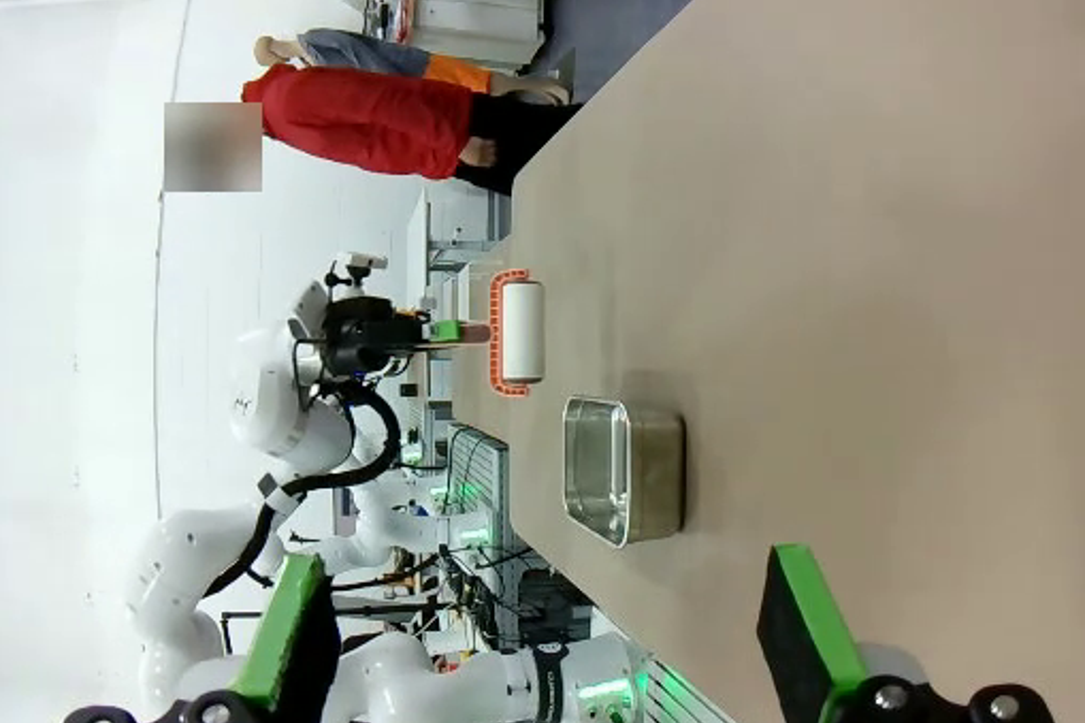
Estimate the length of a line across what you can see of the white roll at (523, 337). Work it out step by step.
Actual size ≈ 10.4 cm
Endpoints: (523, 282), (523, 382)
Size in pixels = 382 - 282 = 100 px
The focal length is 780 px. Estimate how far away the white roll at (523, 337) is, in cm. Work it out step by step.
Depth = focal length · actual size / size in pixels = 780 · 10.4 / 100 = 81.1 cm
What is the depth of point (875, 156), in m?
0.409
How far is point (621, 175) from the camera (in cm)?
79.7
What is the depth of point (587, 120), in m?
0.898
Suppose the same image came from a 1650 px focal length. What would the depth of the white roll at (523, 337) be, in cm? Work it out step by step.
Depth = focal length · actual size / size in pixels = 1650 · 10.4 / 100 = 171.6 cm
